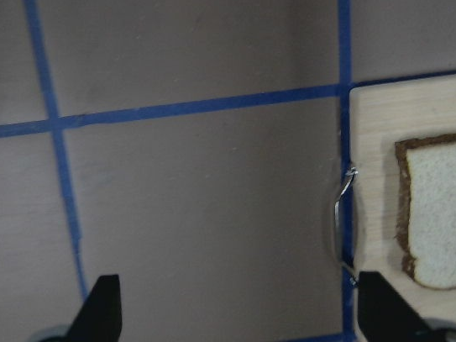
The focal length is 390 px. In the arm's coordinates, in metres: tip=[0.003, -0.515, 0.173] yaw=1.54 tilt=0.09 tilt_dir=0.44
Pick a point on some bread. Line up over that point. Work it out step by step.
Bread: at (436, 213)
Going straight down, the gripper lands at: (213, 169)
Offset right in the image ≈ 0.182 m
Offset up in the image ≈ -0.037 m
Image right, in the arm's axes = (cos(yaw), sin(yaw)) = (cos(1.54), sin(1.54)) = (0.031, 1.000)
Image up, in the arm's axes = (-sin(yaw), cos(yaw)) = (-1.000, 0.031)
Move = offset right · image right + offset up · image up = 0.182 · (0.031, 1.000) + (-0.037) · (-1.000, 0.031) = (0.043, 0.181) m
New position = tip + move = (0.003, -0.515) + (0.043, 0.181) = (0.046, -0.334) m
Length of the move = √(0.043² + 0.181²) = 0.186 m
Lined up to begin with (within 0.02 m)? 0.186 ≥ 0.02, so no
